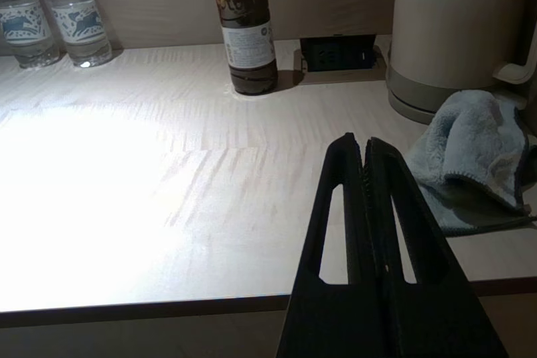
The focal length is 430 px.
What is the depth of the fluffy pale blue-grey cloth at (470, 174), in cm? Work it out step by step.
Physical span ~ 12.6 cm
Edge pixels: (457, 92), (480, 232)
Apparent span = sqrt((480 - 457)**2 + (232 - 92)**2) = 142 px
Distance = focal length * physical span / apparent span = 430 * 12.6 / 142 = 38.2 cm
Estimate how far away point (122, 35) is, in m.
0.725
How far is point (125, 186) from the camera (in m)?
0.444
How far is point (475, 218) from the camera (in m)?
0.389
